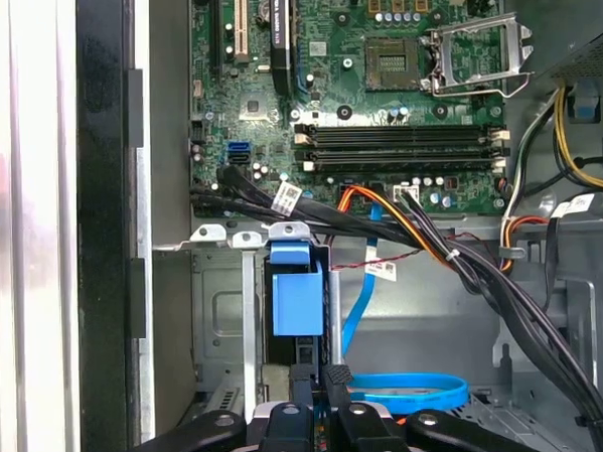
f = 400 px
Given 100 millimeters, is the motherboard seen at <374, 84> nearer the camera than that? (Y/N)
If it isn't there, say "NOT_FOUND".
N

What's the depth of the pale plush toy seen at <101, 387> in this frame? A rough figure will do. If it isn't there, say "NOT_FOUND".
NOT_FOUND

